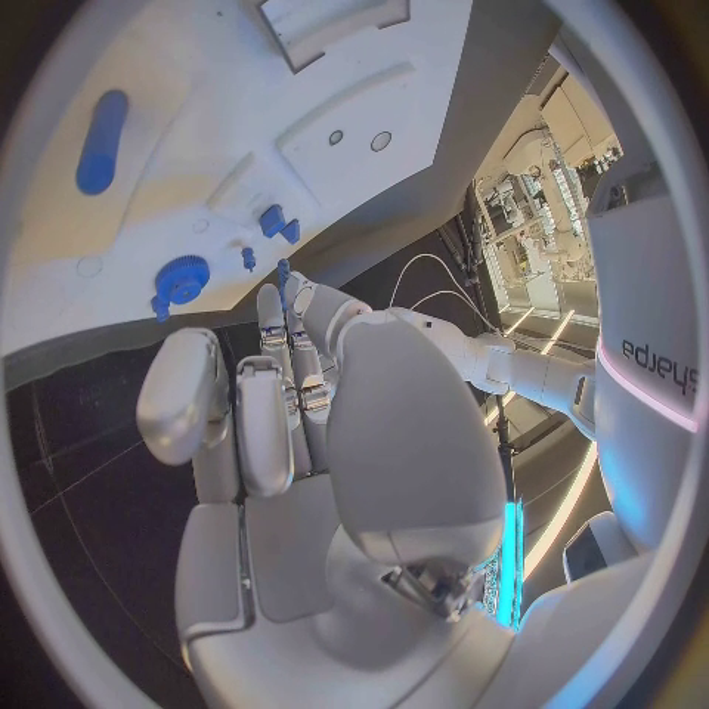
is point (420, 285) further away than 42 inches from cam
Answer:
No.
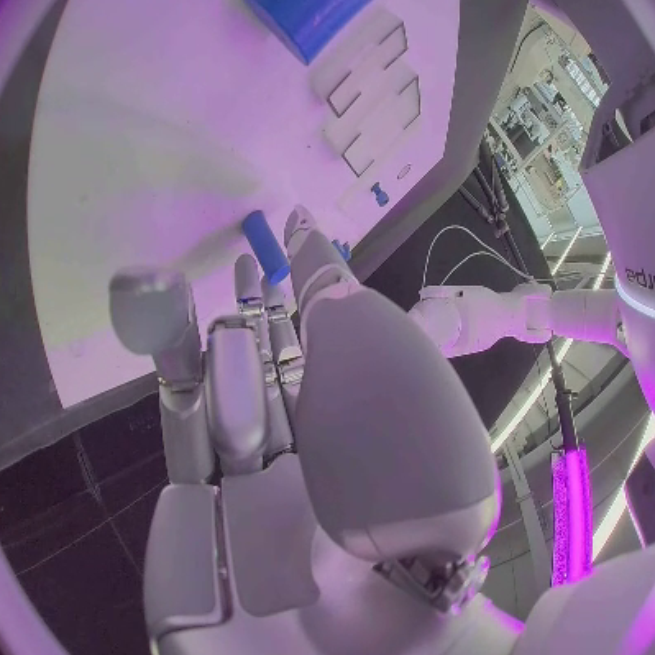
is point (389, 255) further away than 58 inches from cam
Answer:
No.
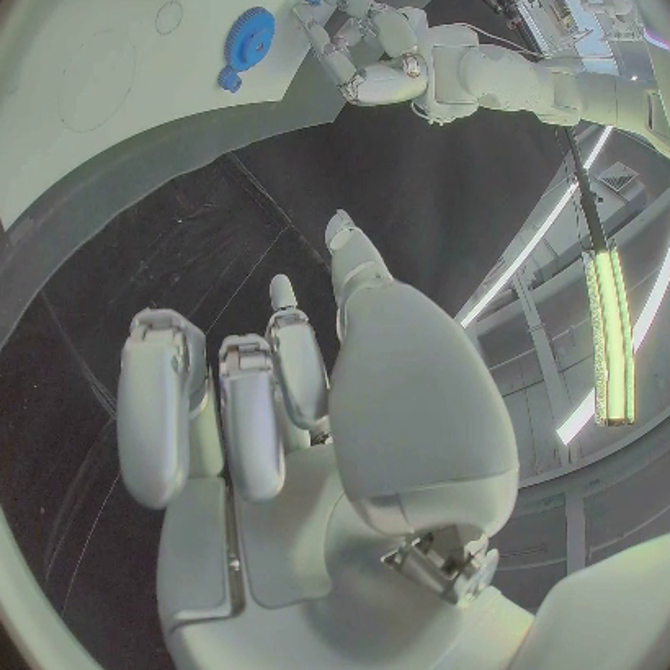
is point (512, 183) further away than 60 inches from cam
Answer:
No.
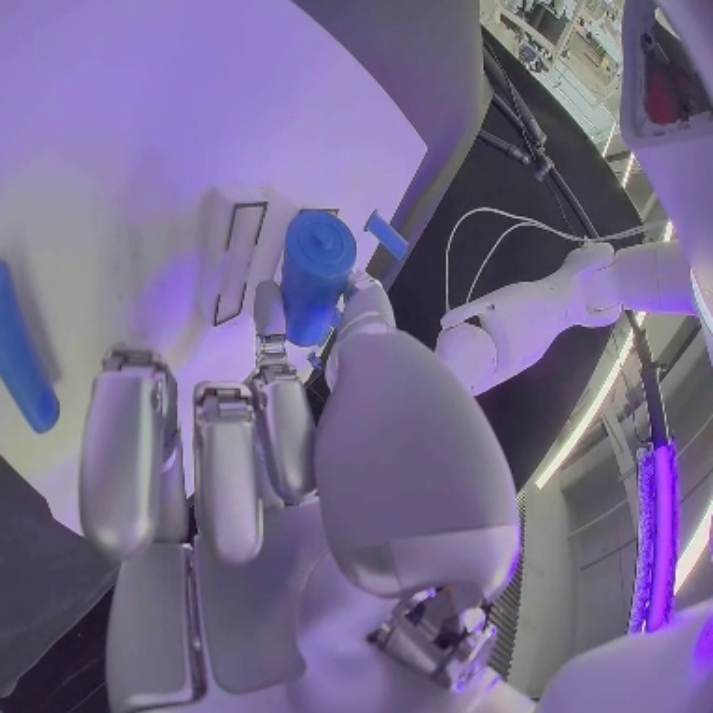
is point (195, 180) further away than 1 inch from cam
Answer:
Yes.
